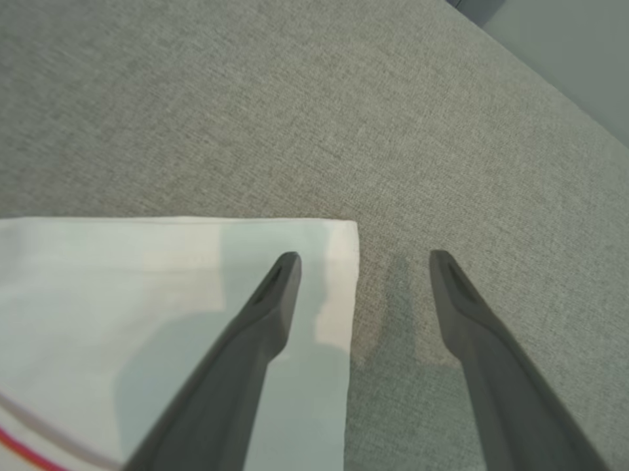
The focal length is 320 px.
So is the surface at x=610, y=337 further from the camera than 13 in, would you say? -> nope
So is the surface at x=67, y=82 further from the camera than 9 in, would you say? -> nope
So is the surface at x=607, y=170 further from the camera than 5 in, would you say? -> yep
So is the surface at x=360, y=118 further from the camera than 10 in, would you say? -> nope
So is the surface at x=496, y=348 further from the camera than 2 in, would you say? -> yep
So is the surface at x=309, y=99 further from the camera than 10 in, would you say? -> nope
